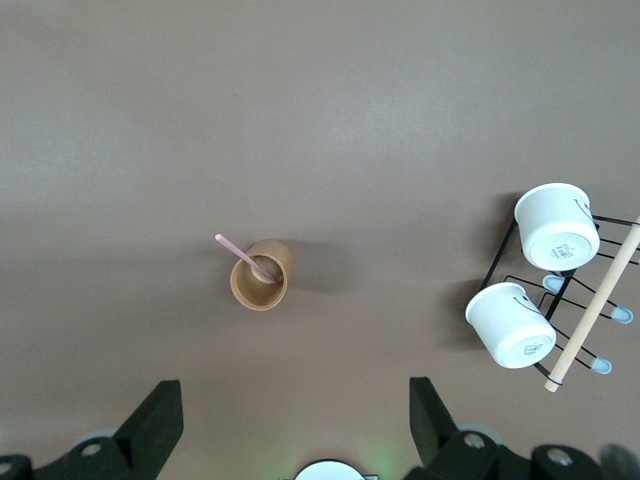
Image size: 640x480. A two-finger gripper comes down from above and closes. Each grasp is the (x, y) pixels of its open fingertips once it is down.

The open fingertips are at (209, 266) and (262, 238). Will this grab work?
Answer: No

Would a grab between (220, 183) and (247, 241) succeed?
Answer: No

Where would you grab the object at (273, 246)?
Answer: [[228, 269], [290, 268]]

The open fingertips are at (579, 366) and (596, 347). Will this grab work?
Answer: Yes

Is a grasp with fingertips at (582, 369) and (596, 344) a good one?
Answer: Yes

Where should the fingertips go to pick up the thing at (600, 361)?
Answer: [[585, 368], [591, 343]]

